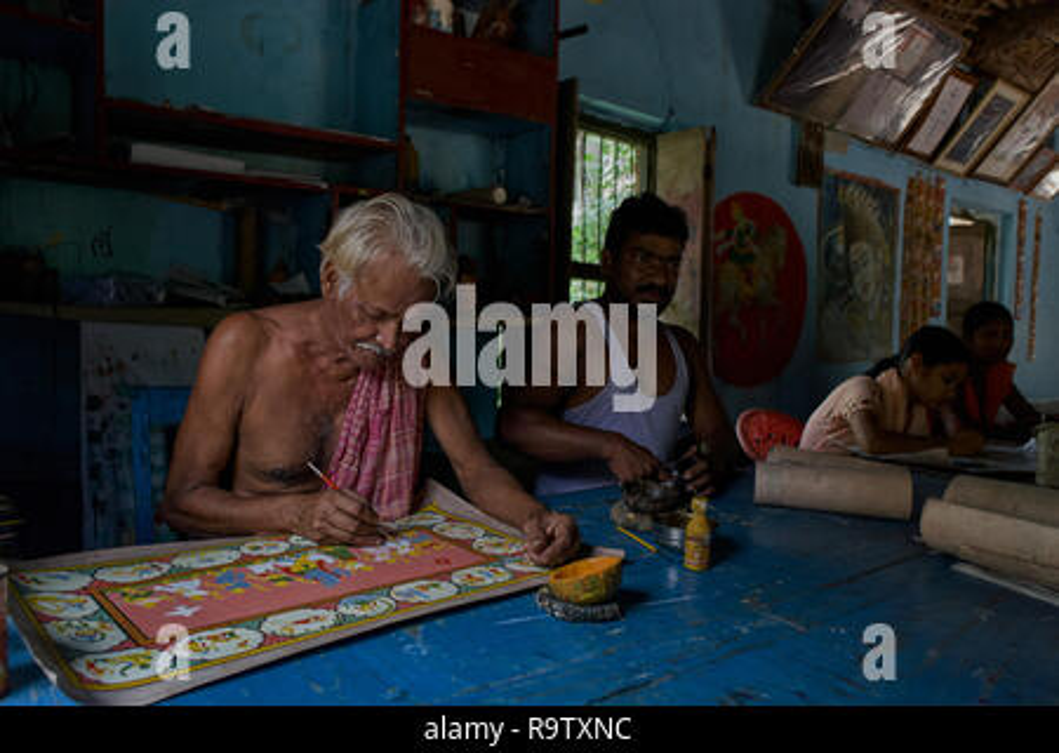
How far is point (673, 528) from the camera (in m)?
1.681
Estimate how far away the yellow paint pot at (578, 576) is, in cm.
125.3
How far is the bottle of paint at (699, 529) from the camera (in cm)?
152.4
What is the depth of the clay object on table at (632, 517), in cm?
180.9
